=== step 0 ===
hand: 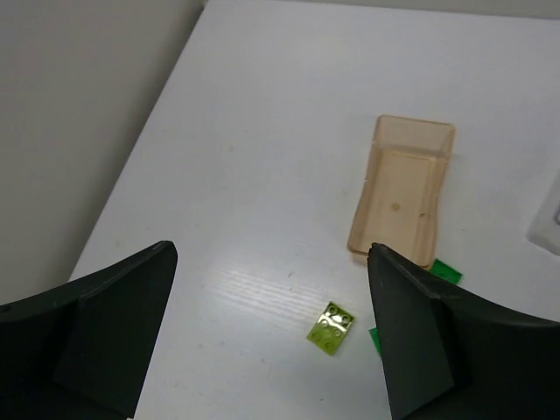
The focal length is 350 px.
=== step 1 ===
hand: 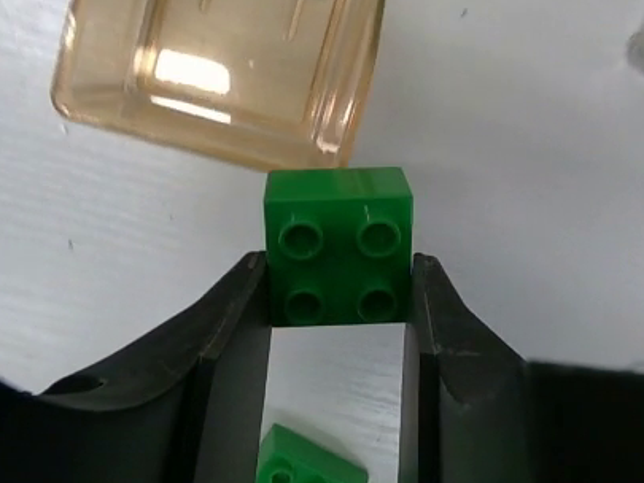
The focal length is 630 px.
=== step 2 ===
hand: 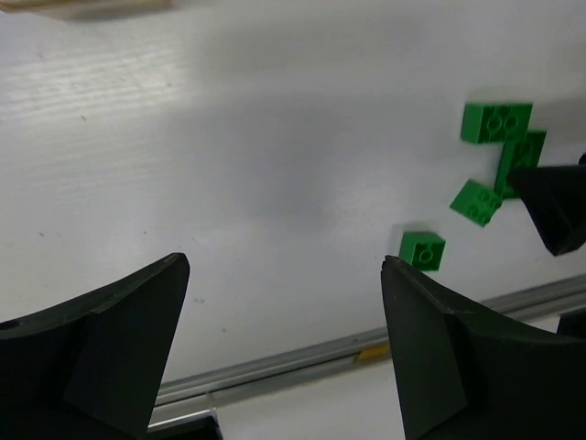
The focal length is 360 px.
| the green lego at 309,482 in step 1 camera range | 24.6 cm. |
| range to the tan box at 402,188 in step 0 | 41.4 cm. |
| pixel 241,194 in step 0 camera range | 45.4 cm. |
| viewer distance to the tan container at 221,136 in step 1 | 23.1 cm. |
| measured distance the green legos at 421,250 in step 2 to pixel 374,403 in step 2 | 20.7 cm. |
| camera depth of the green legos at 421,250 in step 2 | 32.5 cm. |
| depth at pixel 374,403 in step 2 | 41.6 cm. |
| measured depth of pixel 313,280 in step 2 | 33.6 cm. |
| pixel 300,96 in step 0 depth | 48.9 cm. |
